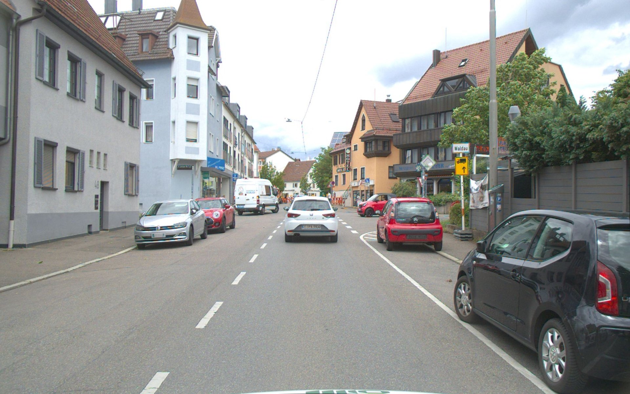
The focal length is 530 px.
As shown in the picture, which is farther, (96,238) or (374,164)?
(374,164)

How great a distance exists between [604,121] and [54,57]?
15.9 m

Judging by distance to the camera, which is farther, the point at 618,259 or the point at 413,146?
the point at 413,146

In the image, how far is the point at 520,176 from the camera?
1434 centimetres

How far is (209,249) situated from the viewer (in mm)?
15391

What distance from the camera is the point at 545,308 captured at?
4.74m

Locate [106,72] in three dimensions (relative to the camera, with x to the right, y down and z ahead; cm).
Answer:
(-871, -473, 2161)

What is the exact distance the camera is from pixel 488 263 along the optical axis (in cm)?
610

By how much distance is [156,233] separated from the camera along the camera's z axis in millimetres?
16166

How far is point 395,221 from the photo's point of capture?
15.1 metres

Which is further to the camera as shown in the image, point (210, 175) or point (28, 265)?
point (210, 175)

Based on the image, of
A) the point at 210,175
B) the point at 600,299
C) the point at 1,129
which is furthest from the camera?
the point at 210,175

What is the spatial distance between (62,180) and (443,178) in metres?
35.6

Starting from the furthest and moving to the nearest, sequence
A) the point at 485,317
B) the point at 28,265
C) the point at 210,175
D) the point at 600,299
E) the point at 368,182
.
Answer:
the point at 368,182, the point at 210,175, the point at 28,265, the point at 485,317, the point at 600,299

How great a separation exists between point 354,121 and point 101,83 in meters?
43.0

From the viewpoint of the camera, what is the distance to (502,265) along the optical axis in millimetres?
5646

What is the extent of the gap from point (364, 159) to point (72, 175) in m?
43.8

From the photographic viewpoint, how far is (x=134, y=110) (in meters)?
25.5

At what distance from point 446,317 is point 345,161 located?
2637 inches

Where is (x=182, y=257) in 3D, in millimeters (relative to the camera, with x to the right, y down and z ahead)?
(-3486, 1543, 13429)

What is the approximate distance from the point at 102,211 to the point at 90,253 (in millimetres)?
7443

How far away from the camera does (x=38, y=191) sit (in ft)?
52.6

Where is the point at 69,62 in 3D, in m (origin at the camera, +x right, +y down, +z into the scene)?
(-8.62, -4.29, 18.20)
